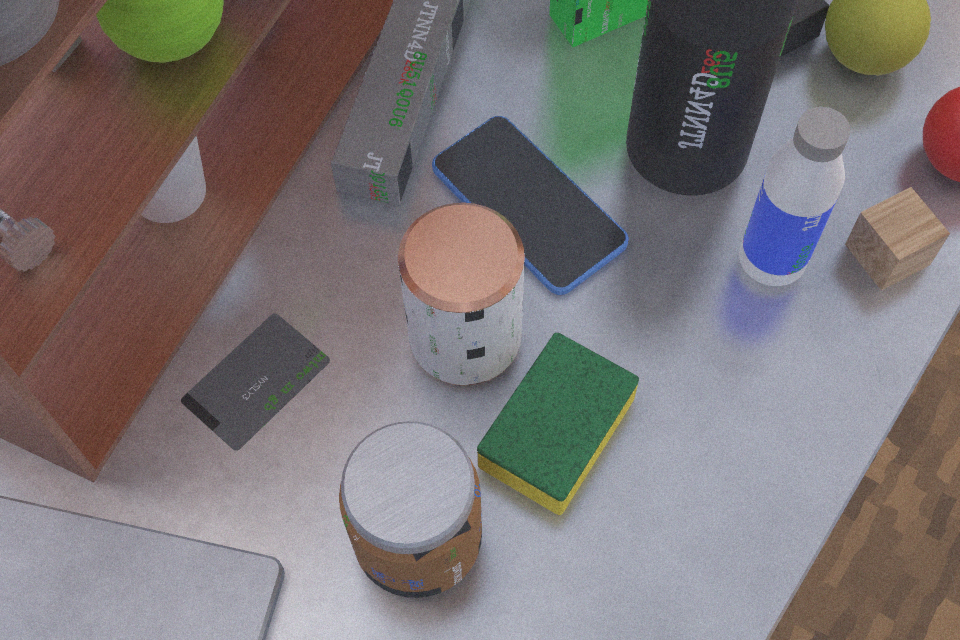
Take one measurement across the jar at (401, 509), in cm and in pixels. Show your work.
Actual span ~ 7.6 cm
Edges: (341, 512), (480, 506)
Span in the image = sqrt((480 - 341)**2 + (512 - 506)**2) = 139 px
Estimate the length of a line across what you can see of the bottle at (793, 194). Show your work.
Actual span ~ 4.4 cm
Edges: (762, 182), (831, 209)
Span in the image = sqrt((831 - 762)**2 + (209 - 182)**2) = 74 px
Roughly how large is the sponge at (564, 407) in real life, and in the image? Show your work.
Actual span ~ 9.9 cm
Edges: (514, 488), (598, 354)
Span in the image = sqrt((598 - 514)**2 + (488 - 354)**2) = 158 px
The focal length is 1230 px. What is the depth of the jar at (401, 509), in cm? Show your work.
Depth = focal length * actual span / span in the image = 1230 * 7.6 / 139 = 67.3 cm
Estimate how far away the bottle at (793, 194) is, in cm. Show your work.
Depth = focal length * actual span / span in the image = 1230 * 4.4 / 74 = 73.1 cm
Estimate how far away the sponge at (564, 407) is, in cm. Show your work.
Depth = focal length * actual span / span in the image = 1230 * 9.9 / 158 = 77.1 cm
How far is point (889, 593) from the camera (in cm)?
134.4
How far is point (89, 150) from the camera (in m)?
0.71
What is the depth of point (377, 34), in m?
0.92
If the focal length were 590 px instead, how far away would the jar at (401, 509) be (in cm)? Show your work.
Depth = focal length * actual span / span in the image = 590 * 7.6 / 139 = 32.3 cm
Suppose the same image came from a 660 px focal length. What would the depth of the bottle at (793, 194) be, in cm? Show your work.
Depth = focal length * actual span / span in the image = 660 * 4.4 / 74 = 39.2 cm
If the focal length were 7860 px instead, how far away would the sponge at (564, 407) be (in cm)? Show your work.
Depth = focal length * actual span / span in the image = 7860 * 9.9 / 158 = 492.5 cm
